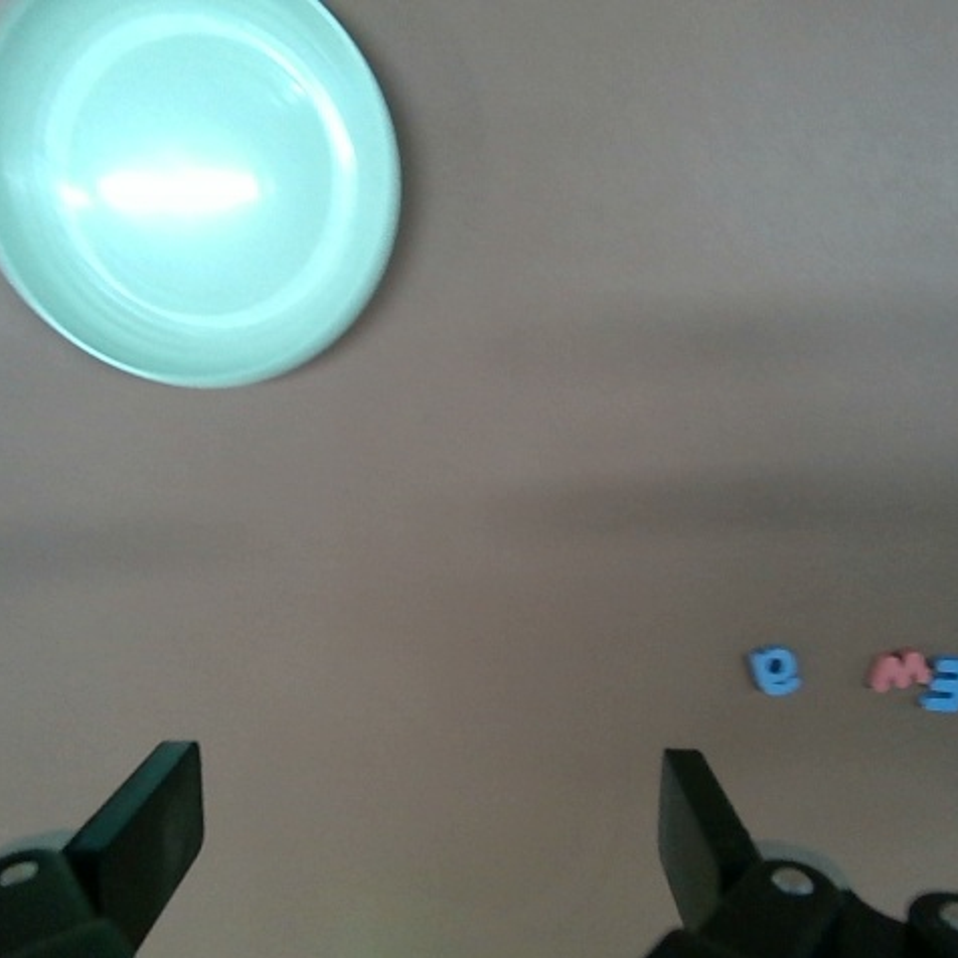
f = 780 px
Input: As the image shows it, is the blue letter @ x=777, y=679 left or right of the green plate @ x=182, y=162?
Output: right
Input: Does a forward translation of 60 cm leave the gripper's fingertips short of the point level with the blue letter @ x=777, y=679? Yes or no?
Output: no
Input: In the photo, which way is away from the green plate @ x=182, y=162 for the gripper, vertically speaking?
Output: down
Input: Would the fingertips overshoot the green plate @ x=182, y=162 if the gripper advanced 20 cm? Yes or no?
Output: no
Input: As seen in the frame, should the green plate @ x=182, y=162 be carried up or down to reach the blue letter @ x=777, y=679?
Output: down
